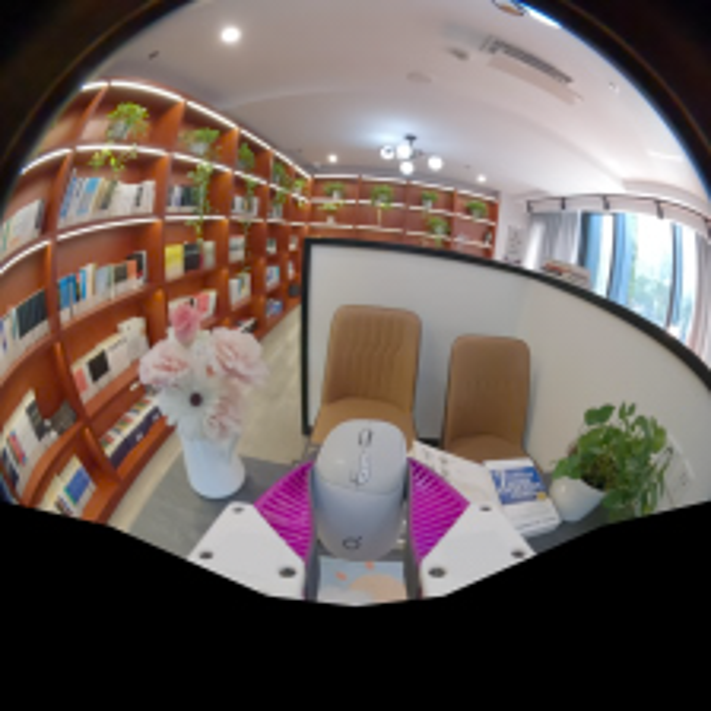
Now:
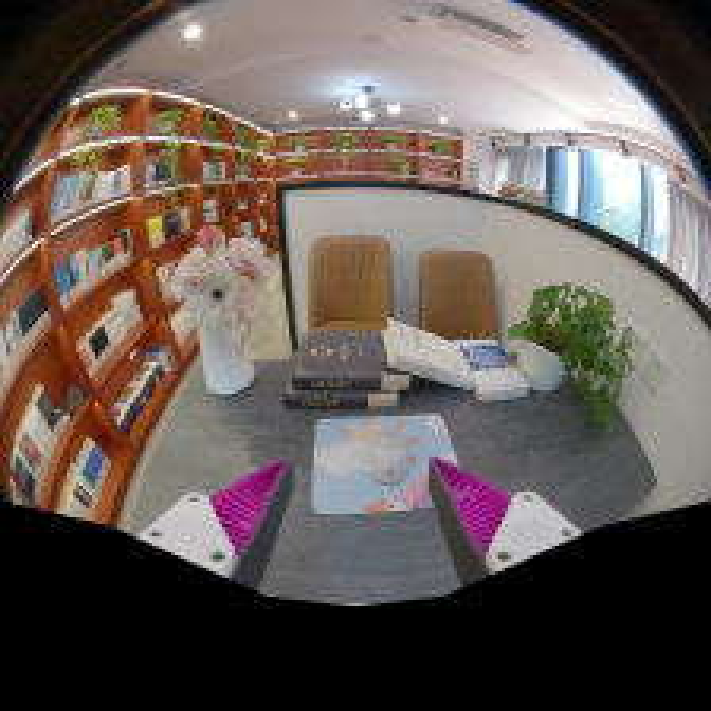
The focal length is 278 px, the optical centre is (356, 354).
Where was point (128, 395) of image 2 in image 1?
[123, 425]
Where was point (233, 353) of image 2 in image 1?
[219, 457]
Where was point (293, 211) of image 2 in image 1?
[319, 268]
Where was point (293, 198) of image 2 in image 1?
[321, 254]
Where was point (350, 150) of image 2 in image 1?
[386, 204]
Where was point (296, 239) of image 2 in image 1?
[319, 300]
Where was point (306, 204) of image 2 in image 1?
[333, 263]
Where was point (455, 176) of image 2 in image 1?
[489, 240]
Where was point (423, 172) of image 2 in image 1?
[458, 235]
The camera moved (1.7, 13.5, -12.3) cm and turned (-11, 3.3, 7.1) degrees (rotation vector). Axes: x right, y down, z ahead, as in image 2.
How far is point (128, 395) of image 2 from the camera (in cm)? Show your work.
Match in image 1: (123, 425)
Lens distortion: too large to triangulate
Depth by eye ≈ 131.8 cm
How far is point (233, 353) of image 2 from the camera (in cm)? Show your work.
Match in image 1: (219, 457)
Lens distortion: too large to triangulate
Depth by eye ≈ 56.8 cm
